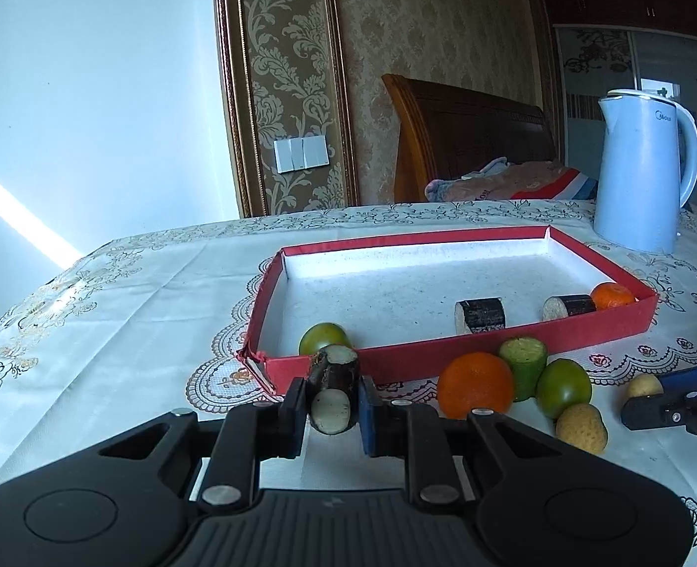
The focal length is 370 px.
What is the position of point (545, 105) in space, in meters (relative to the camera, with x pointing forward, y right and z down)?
(2.353, 1.537, -1.385)

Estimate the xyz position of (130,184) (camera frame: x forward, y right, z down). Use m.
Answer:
(0.755, -0.516, -0.243)

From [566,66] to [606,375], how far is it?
149.28 inches

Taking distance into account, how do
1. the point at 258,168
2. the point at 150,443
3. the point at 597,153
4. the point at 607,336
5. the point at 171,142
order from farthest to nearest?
the point at 597,153, the point at 258,168, the point at 171,142, the point at 607,336, the point at 150,443

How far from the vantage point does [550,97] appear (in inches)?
95.86

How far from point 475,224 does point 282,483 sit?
1.559 feet

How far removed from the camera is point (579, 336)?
0.229 metres

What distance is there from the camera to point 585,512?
46mm

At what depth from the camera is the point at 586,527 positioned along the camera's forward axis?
0.141 feet

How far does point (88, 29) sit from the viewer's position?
0.558 metres

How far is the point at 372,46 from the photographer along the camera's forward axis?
114.1 centimetres

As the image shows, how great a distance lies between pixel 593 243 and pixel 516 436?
484 mm

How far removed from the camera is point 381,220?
0.598m

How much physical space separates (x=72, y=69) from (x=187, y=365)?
82.3 centimetres

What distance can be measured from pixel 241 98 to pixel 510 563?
0.973m

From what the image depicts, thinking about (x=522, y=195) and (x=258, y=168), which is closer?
(x=258, y=168)

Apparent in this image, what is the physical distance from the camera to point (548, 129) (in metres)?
2.324

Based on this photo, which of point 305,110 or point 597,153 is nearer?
point 305,110

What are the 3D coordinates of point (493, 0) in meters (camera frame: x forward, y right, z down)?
(1.672, 0.920, -1.757)

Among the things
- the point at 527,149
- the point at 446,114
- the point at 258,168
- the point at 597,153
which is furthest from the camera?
the point at 597,153

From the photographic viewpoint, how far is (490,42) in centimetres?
170.1

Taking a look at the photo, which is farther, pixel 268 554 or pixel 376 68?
pixel 376 68

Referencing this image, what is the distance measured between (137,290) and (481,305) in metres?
0.384
